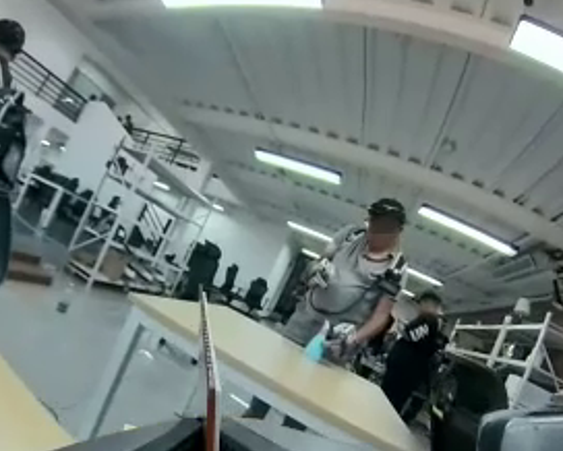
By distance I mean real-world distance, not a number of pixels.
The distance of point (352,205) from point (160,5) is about 4.11 metres.
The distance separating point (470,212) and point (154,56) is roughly 4.06 metres.
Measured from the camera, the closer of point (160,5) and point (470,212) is point (160,5).
